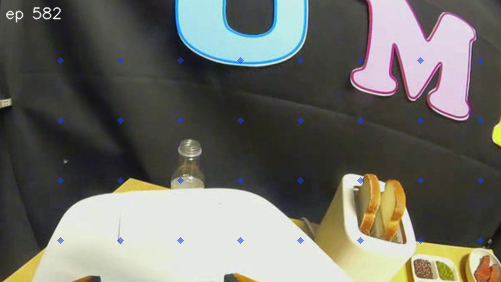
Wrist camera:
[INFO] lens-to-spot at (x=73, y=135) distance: 59.8 cm
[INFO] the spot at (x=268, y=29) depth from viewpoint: 51.5 cm
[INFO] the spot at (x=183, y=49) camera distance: 53.2 cm
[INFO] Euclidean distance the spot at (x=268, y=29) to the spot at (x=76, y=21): 44.9 cm
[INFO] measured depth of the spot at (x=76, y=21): 50.0 cm
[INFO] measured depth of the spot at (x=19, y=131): 56.1 cm
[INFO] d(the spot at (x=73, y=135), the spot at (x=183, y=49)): 39.2 cm
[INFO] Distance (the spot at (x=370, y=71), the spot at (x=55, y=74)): 75.5 cm
